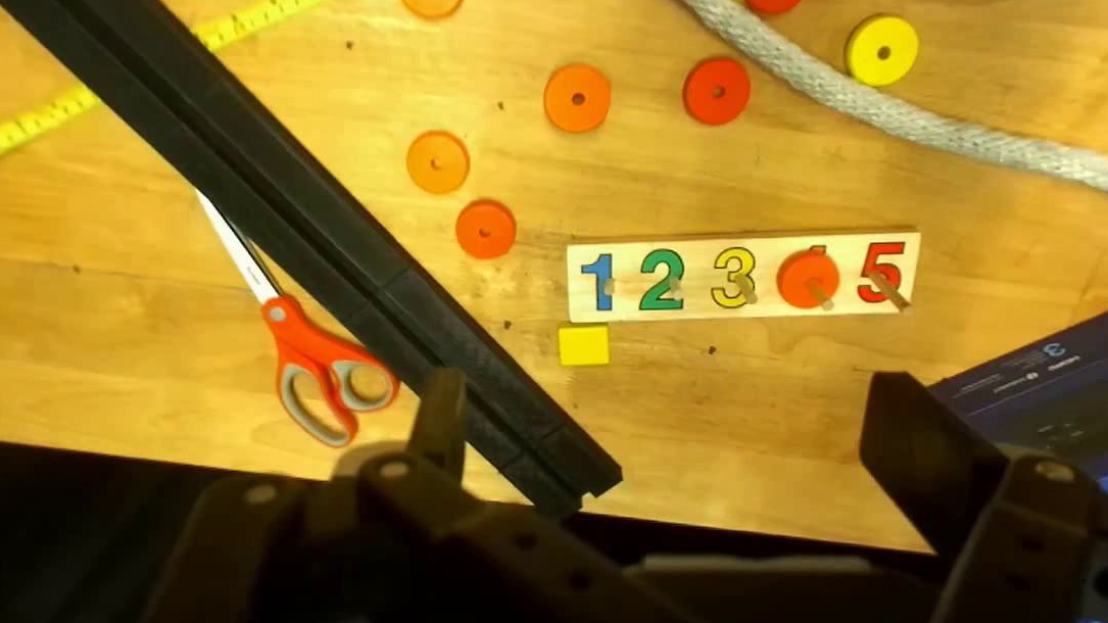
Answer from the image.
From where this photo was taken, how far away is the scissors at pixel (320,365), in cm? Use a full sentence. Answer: The scissors at pixel (320,365) appears at a camera distance of 50.4cm.
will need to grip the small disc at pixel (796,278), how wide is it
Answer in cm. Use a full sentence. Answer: The small disc at pixel (796,278) measures 3.8cm across.
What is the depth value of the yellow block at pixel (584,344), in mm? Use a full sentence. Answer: Seen from the camera, the yellow block at pixel (584,344) lies at a depth of 494mm.
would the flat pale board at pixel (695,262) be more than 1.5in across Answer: Yes
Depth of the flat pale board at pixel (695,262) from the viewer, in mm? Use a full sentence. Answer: The camera is separated from the flat pale board at pixel (695,262) by 465mm.
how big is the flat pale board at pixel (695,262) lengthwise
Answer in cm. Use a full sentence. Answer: The real-world length of the flat pale board at pixel (695,262) comes to approximately 21.4cm.
